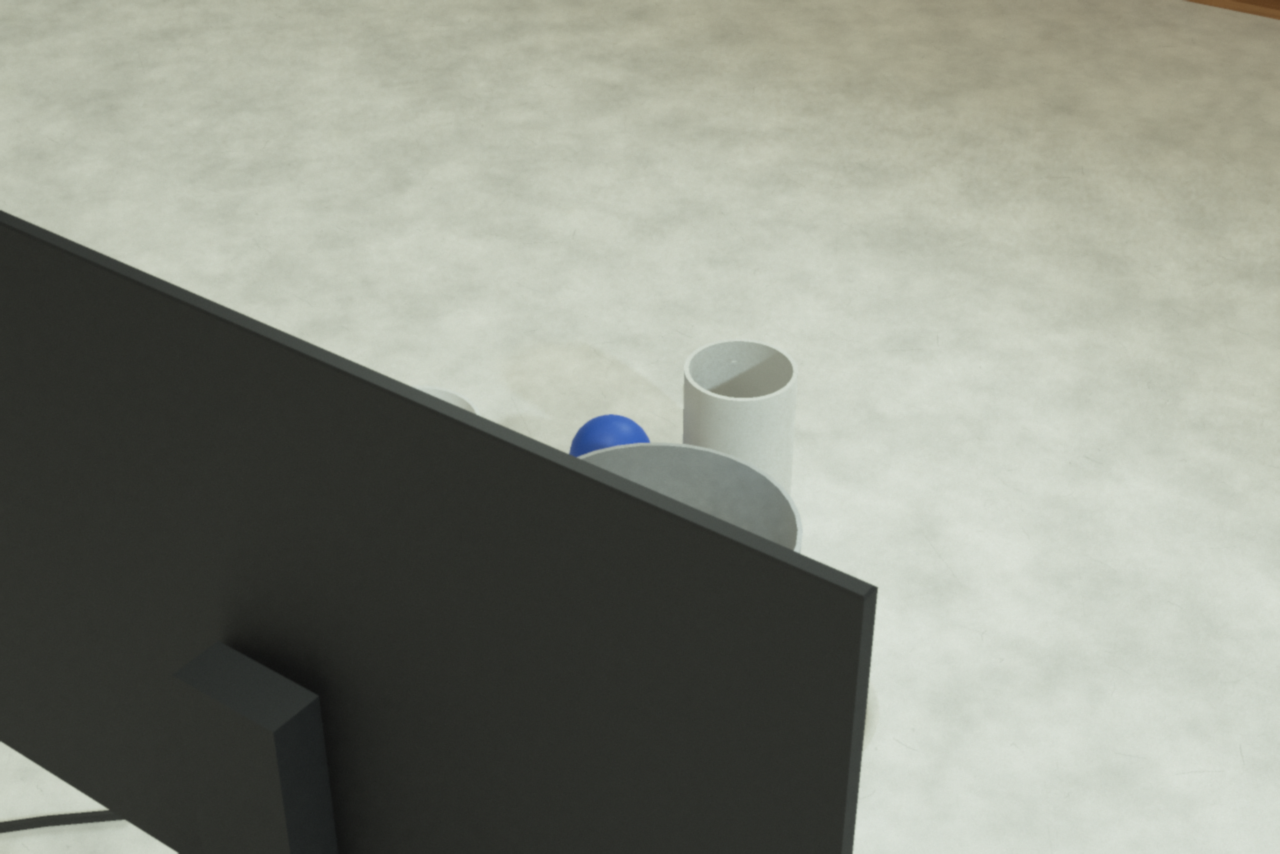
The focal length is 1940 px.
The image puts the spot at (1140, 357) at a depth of 1.47 metres.
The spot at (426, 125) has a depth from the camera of 1.79 metres.
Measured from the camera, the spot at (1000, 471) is 1.35 metres away.
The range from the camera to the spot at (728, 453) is 1.26 metres.
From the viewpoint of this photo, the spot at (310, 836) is 0.78 metres away.
